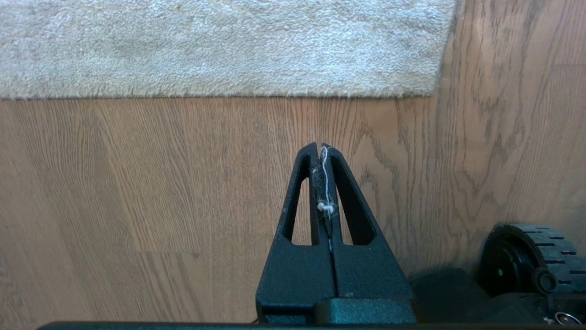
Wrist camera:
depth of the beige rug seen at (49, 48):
40.6 centimeters
